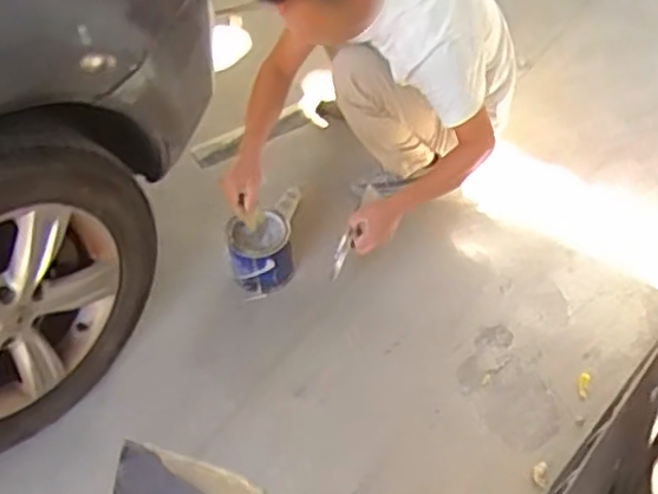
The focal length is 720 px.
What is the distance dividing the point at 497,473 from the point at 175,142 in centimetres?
90.4

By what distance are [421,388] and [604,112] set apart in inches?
38.05

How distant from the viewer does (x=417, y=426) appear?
4.733 ft

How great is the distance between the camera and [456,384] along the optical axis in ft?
4.931

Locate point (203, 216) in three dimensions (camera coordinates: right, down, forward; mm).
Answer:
(-269, -61, 1570)

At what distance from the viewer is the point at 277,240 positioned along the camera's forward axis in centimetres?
157.4

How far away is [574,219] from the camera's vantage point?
1811 mm

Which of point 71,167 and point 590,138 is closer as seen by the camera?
point 71,167

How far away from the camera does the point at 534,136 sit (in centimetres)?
187.3

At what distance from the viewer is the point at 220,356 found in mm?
1532

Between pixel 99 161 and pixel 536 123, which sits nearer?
pixel 99 161

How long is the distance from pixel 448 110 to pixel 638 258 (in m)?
0.689

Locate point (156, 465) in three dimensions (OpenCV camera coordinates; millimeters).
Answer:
(-77, 98, 316)

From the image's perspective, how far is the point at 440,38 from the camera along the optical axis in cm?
137.5

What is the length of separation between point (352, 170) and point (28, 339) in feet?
2.799

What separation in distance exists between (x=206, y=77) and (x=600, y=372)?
100.6 cm

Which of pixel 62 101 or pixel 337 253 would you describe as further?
pixel 337 253

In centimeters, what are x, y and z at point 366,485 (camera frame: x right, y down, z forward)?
(7.5, 47.2, 137.9)

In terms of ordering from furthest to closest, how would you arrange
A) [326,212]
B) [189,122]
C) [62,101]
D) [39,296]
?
[326,212] → [189,122] → [39,296] → [62,101]

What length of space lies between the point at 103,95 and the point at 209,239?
49.4cm

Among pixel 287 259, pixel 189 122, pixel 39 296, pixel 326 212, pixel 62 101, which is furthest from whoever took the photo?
pixel 326 212

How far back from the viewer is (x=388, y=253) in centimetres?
165.7

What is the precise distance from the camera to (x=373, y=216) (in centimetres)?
149.0
